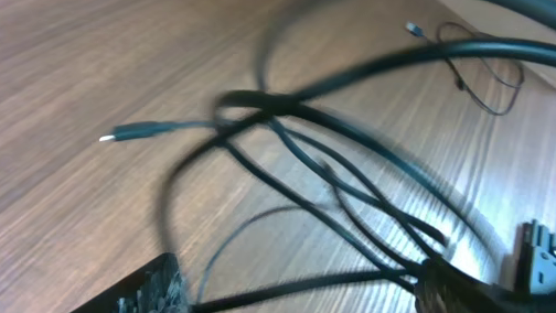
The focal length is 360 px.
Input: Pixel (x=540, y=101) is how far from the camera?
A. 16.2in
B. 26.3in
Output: B.
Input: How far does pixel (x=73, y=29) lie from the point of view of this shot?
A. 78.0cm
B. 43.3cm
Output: B.
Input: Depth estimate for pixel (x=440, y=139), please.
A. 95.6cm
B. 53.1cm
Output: B.
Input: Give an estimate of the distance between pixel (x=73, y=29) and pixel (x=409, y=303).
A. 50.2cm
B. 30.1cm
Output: A.
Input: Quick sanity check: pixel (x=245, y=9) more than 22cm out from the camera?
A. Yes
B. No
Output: A.
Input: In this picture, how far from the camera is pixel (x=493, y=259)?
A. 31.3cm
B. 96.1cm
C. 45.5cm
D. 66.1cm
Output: C.
